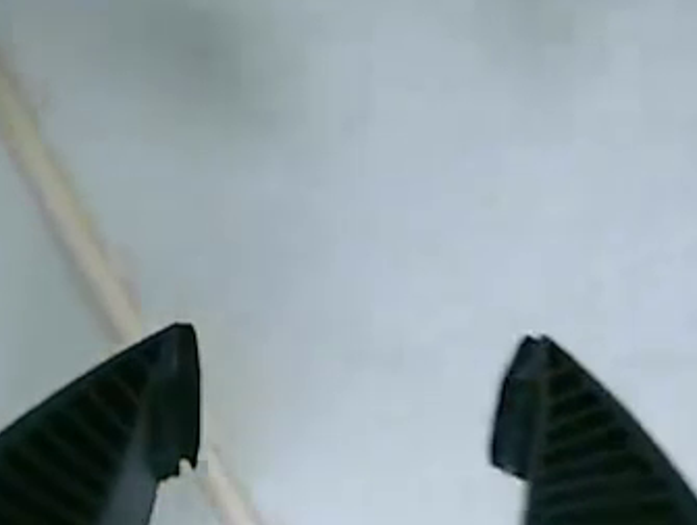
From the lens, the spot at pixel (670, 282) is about 17.9 centimetres away.
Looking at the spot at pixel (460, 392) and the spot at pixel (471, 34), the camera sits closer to the spot at pixel (471, 34).
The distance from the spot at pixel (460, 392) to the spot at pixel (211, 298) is 5.1 centimetres.
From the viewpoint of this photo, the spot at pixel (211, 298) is 16.9 centimetres away.
